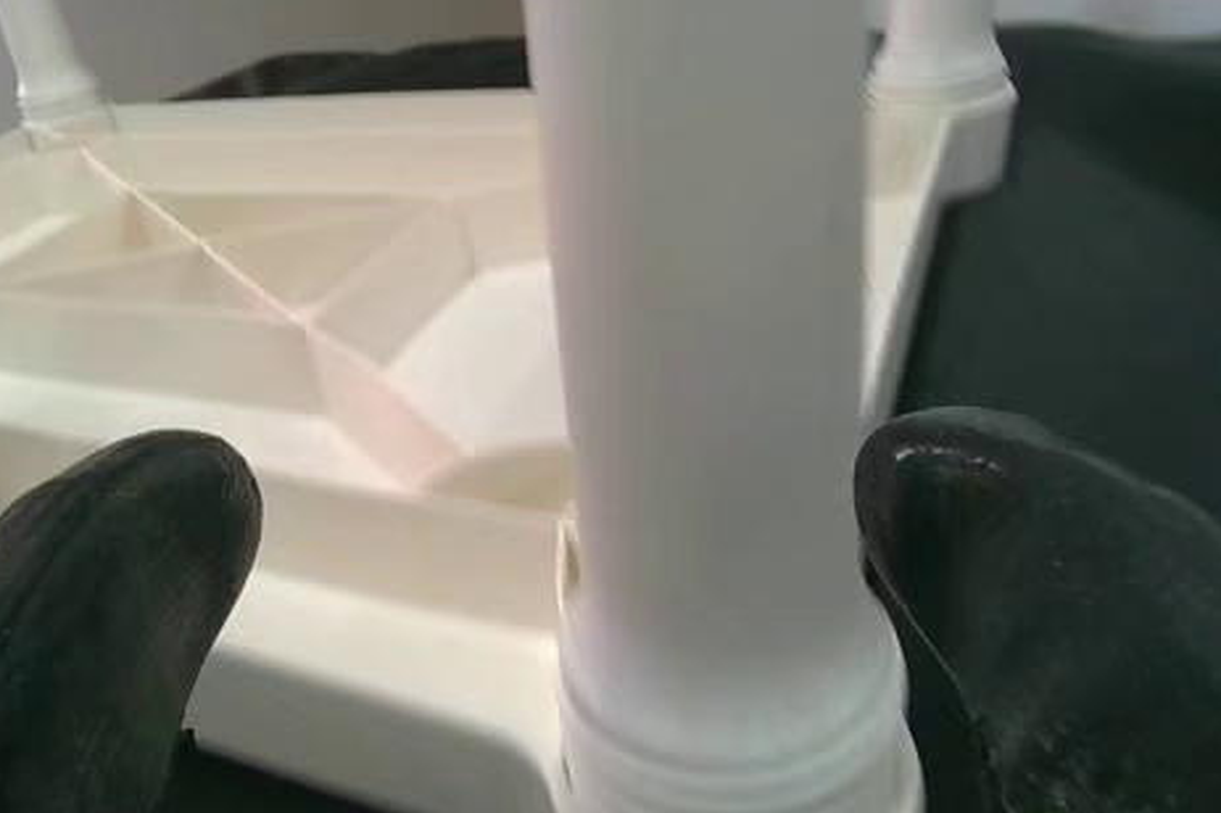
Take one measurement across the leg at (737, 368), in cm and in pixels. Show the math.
Physical size: about 3.4 cm
Endpoints: (562, 378), (857, 362)
Size in pixels = sqrt((857 - 562)^2 + (378 - 362)^2) = 295 px
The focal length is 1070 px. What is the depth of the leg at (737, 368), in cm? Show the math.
Distance = focal length * physical size / size in pixels = 1070 * 3.4 / 295 = 12.3 cm
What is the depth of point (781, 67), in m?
0.11
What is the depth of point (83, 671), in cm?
6.8
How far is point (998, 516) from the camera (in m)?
0.08
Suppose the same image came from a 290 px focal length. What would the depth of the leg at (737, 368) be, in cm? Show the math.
Distance = focal length * physical size / size in pixels = 290 * 3.4 / 295 = 3.3 cm
